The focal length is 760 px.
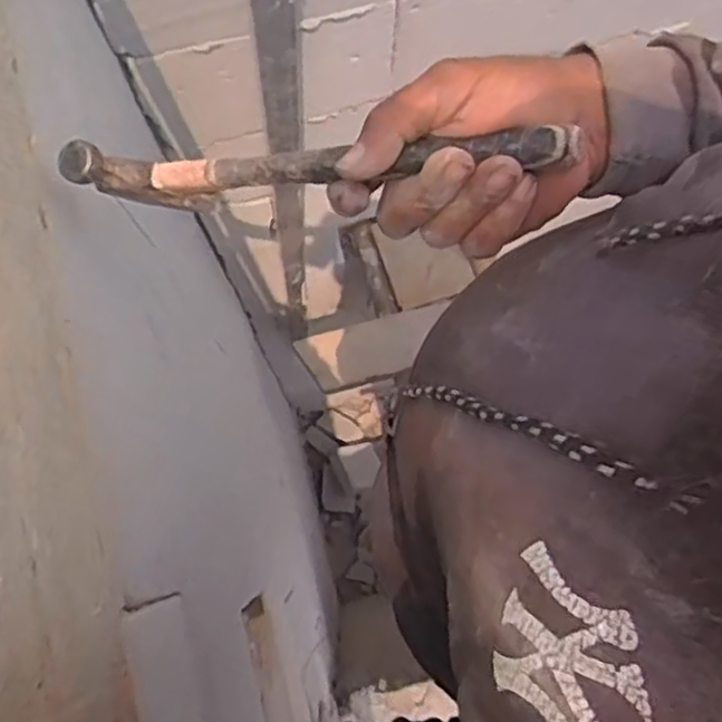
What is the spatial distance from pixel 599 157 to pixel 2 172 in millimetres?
286

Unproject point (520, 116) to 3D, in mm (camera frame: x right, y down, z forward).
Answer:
(77, -118, 368)

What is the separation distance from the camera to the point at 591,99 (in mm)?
382

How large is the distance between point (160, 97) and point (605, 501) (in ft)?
2.598

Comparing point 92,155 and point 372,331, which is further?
point 372,331

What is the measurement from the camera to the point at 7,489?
0.242 metres

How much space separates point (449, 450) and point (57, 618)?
20.2 centimetres

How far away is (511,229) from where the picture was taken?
0.393 meters

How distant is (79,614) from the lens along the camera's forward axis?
28.0cm

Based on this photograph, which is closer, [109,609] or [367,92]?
[109,609]

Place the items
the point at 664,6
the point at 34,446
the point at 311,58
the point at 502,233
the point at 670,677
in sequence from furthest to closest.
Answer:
the point at 664,6 > the point at 311,58 > the point at 502,233 > the point at 34,446 > the point at 670,677

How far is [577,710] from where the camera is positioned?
23.4 centimetres

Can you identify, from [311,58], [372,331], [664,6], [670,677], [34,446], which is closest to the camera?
[670,677]

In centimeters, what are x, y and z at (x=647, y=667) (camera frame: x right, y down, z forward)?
(8.1, 8.7, 21.9)

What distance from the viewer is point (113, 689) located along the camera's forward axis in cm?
29.8

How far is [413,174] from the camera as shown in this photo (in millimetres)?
389

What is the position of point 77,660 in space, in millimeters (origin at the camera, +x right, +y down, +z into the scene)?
(-100, 106, 264)

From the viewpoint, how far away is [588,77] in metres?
0.382

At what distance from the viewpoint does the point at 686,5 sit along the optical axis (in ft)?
3.399

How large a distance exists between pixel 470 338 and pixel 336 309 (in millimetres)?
1498

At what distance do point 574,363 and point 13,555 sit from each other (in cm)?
22.6

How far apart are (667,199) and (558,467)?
13.9 cm

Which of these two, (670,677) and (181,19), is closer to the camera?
(670,677)
